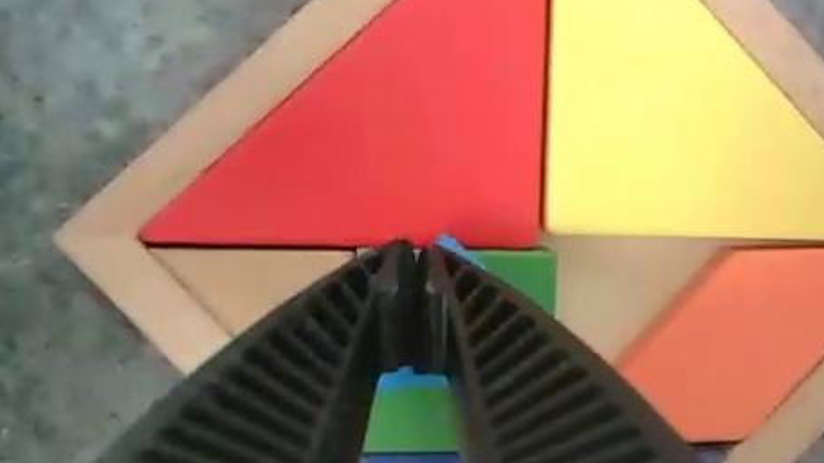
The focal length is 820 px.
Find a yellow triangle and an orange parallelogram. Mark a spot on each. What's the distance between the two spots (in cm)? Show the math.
Yellow triangle: at (657, 99), depth ≈ 15.0 cm
Orange parallelogram: at (763, 316), depth ≈ 15.4 cm
Difference across the image ≈ 4.5 cm
Depth difference = 15.4 − 15.0 = 0.4 cm
Distance = √(difference across the image² + depth difference²) = √(4.5² + 0.4²) = 4.5 cm
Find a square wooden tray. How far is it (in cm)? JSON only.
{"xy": [312, 45], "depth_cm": 14.6}
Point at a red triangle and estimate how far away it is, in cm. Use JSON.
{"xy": [402, 121], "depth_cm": 14.6}
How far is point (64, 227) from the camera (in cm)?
14.6
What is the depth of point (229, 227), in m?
0.145
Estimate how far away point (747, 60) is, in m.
0.151
